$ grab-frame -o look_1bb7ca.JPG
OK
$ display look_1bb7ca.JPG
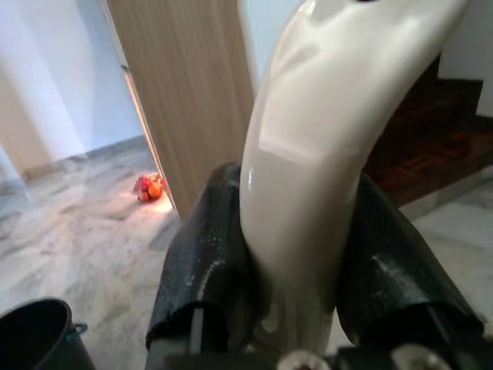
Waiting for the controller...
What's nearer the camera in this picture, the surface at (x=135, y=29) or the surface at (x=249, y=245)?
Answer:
The surface at (x=249, y=245) is closer to the camera.
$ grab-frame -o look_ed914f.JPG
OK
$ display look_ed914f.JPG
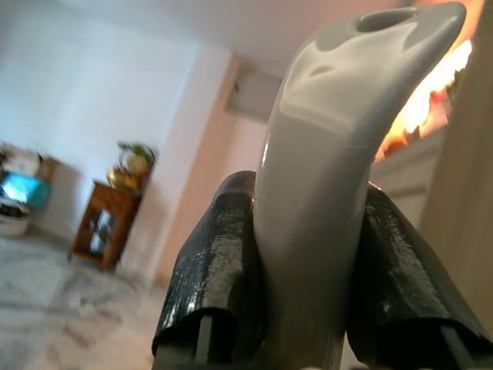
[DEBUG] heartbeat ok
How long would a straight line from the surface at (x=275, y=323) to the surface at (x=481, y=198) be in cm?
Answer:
About 94.1 cm apart.
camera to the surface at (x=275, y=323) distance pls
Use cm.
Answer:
Its depth is about 6.4 cm.
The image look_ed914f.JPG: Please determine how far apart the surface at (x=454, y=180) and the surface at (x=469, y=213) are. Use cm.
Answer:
Straight line: 9.2 cm.
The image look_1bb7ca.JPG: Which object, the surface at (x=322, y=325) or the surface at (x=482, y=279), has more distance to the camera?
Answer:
The surface at (x=482, y=279).
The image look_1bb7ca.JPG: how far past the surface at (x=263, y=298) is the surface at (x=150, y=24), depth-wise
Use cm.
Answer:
Around 96.2 cm deeper.
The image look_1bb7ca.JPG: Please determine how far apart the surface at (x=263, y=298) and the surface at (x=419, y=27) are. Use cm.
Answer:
Around 7.4 cm.
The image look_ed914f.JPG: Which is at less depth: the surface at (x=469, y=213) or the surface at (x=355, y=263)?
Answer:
That would be the surface at (x=355, y=263).
